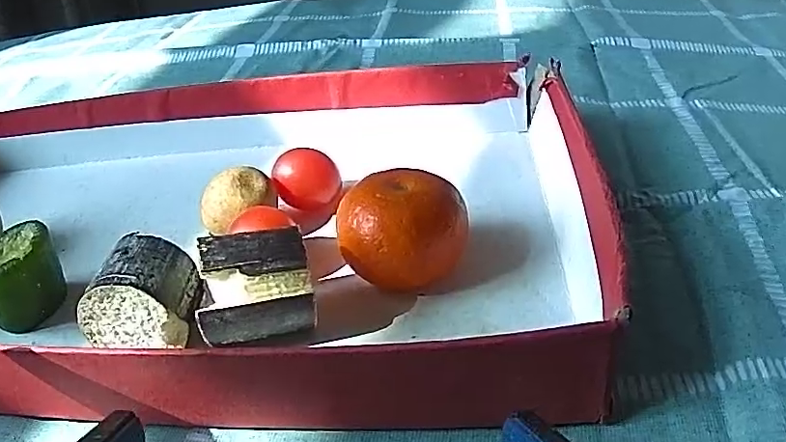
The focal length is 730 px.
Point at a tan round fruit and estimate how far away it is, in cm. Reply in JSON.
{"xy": [237, 199], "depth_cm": 26.6}
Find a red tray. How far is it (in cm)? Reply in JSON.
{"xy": [234, 379], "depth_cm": 18.2}
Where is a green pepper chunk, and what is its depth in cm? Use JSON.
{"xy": [19, 274], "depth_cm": 23.6}
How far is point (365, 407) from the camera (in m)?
0.183
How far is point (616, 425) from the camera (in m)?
0.178
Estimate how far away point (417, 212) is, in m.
0.229
